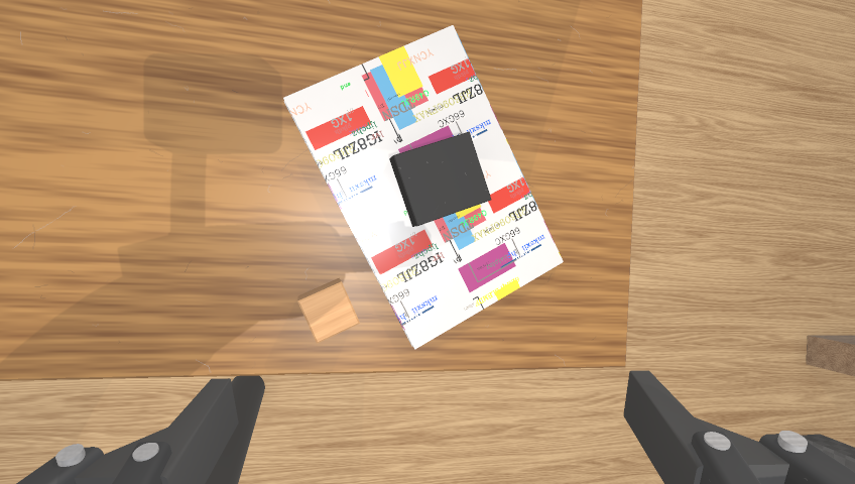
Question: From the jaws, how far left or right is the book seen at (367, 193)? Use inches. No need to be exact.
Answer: left: 2 inches

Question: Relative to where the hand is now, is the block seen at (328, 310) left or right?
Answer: left

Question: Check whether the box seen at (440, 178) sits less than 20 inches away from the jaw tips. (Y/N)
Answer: Y

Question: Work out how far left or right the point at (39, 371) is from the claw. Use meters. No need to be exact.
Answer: left: 0.30 meters

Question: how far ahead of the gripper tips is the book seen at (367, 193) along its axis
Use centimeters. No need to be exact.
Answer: around 30 centimeters

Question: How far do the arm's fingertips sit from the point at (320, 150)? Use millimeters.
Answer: around 311 millimeters

